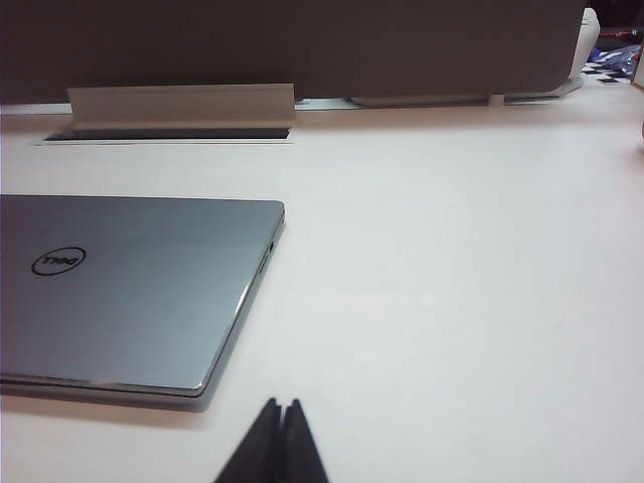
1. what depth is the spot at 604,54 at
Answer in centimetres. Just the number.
96.8
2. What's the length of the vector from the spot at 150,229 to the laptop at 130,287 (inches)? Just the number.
3.2
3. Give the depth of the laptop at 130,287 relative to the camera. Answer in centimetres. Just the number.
33.5
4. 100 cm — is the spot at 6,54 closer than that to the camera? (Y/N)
Y
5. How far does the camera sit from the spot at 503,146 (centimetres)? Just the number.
58.6
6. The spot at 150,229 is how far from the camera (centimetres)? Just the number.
40.4
